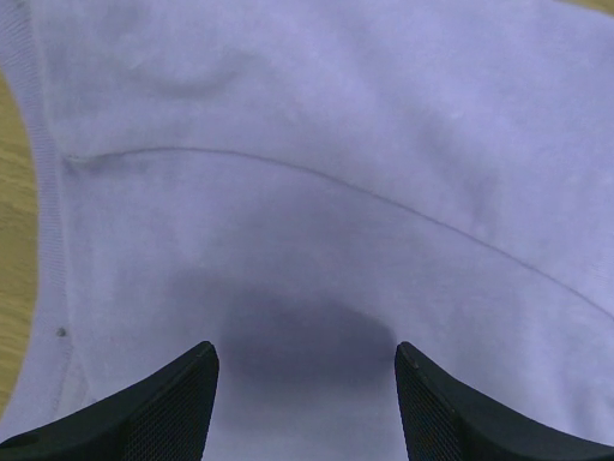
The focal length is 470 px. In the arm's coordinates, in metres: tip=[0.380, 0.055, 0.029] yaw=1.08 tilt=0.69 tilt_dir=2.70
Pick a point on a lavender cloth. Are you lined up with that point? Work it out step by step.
Lavender cloth: pixel (311, 185)
Spot straight below the gripper: (306, 340)
Gap right in the image ≈ 0.002 m
Gap up in the image ≈ 0.052 m
Image right, in the arm's axes = (cos(yaw), sin(yaw)) = (cos(1.08), sin(1.08)) = (0.471, 0.882)
Image up, in the arm's axes = (-sin(yaw), cos(yaw)) = (-0.882, 0.471)
Move = gap right × image right + gap up × image up = 0.002 × (0.471, 0.882) + 0.052 × (-0.882, 0.471) = (-0.045, 0.026) m
Goal = tip + move = (0.380, 0.055) + (-0.045, 0.026) = (0.335, 0.081) m
Length of the move = √((-0.045)² + 0.026²) = 0.052 m
Lined up (within 0.02 m)? 0.052 ≥ 0.02, so no
